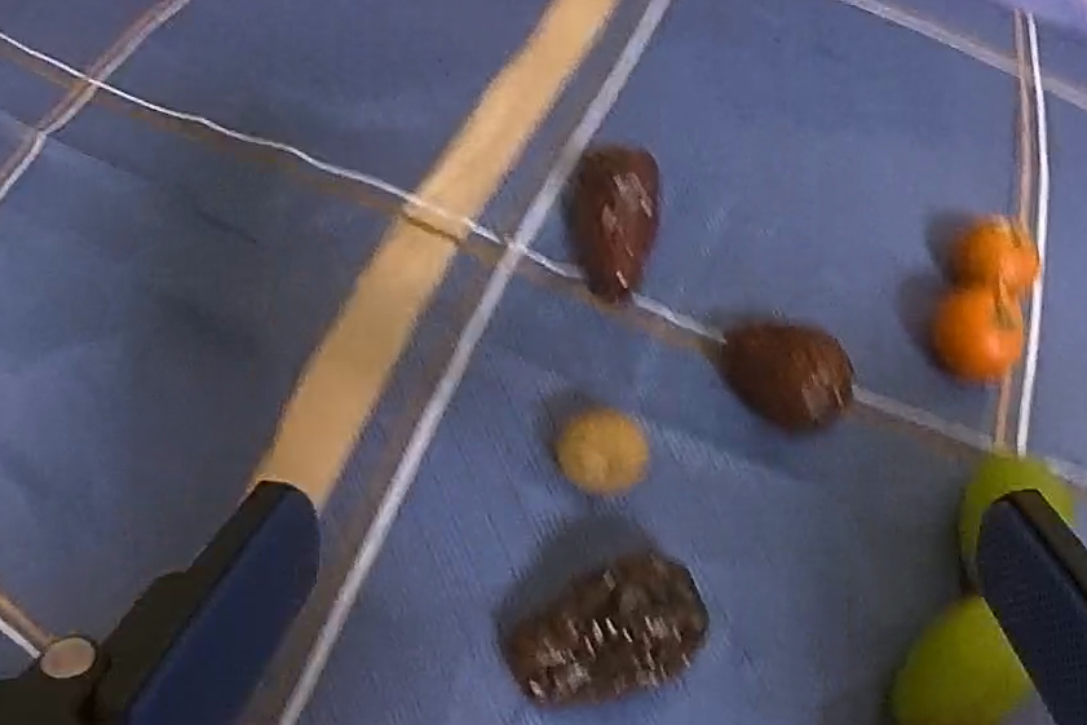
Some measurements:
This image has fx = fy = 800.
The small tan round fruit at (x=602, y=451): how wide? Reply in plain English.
The real width of the small tan round fruit at (x=602, y=451) is roughly 28 millimeters.
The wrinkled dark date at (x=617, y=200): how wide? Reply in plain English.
The real width of the wrinkled dark date at (x=617, y=200) is roughly 31 millimeters.
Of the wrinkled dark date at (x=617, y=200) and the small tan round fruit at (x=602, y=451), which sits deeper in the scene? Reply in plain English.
Checking the wrinkled dark date at (x=617, y=200) against the small tan round fruit at (x=602, y=451), the farther from the camera turns out to be the wrinkled dark date.
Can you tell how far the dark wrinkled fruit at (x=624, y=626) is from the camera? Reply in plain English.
As far as I can tell, the dark wrinkled fruit at (x=624, y=626) is 194 millimeters from the camera.
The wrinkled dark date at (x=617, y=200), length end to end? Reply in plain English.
The estimated length of the wrinkled dark date at (x=617, y=200) is 54 millimeters.
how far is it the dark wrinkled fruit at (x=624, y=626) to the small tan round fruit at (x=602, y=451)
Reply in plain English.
The dark wrinkled fruit at (x=624, y=626) and the small tan round fruit at (x=602, y=451) sit about 53 millimeters from each other.
